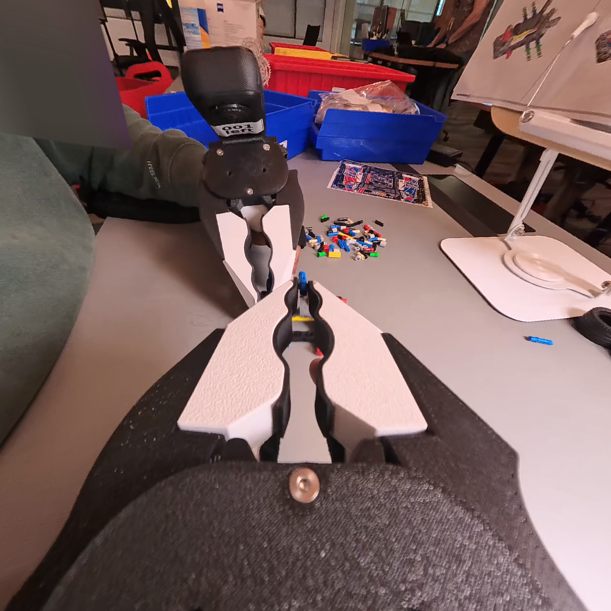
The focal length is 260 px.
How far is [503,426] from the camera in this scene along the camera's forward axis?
211 mm

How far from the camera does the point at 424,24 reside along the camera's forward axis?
12.208 ft

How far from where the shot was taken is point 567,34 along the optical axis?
0.889ft

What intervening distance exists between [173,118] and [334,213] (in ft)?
1.26

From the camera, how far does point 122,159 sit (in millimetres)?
321

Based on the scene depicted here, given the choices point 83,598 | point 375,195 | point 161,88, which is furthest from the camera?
point 161,88

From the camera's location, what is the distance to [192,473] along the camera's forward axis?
2.00 inches

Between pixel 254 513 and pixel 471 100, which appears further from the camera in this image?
pixel 471 100

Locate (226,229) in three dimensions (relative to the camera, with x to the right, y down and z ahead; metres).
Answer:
(-0.070, -0.067, 0.225)

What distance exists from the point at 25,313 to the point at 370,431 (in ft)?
0.87

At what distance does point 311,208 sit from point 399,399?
0.42 metres

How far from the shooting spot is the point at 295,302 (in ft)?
0.42

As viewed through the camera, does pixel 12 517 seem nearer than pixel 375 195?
Yes

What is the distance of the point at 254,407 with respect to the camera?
0.07 meters

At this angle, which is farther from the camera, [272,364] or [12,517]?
[12,517]

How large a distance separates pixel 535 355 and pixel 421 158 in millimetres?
560

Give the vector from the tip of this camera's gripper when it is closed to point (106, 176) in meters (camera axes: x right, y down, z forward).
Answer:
(-0.264, -0.156, 0.187)

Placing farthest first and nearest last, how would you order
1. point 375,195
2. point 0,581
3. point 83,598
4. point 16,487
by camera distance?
point 375,195 > point 16,487 > point 0,581 > point 83,598

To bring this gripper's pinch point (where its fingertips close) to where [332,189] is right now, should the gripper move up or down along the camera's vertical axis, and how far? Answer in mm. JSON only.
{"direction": "up", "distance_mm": 212}

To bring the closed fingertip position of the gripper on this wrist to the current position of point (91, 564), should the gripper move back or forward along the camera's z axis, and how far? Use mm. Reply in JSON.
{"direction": "back", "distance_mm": 112}

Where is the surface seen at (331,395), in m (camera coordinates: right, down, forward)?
(0.007, 0.025, 0.072)

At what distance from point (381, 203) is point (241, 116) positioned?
36.0 centimetres

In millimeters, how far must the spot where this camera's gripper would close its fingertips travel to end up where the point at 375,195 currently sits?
422

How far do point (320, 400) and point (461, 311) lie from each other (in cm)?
28.7

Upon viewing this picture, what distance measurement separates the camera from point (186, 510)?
0.05 metres

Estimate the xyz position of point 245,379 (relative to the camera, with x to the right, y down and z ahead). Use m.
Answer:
(-0.018, 0.022, 0.076)

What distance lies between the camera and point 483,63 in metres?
0.35
